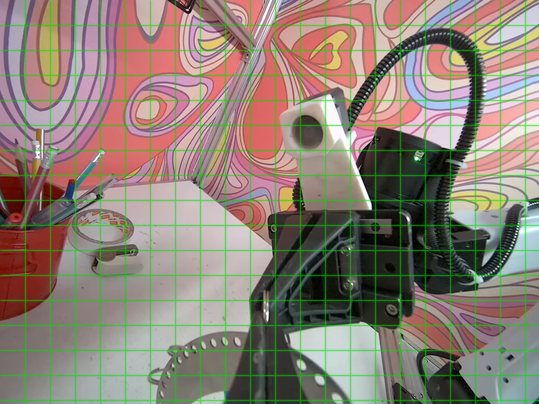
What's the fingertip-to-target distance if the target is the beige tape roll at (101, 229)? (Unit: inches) 17.2 in
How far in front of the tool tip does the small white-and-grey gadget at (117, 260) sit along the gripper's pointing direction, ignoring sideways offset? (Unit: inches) 8.4 in
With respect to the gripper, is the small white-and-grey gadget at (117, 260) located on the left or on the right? Left
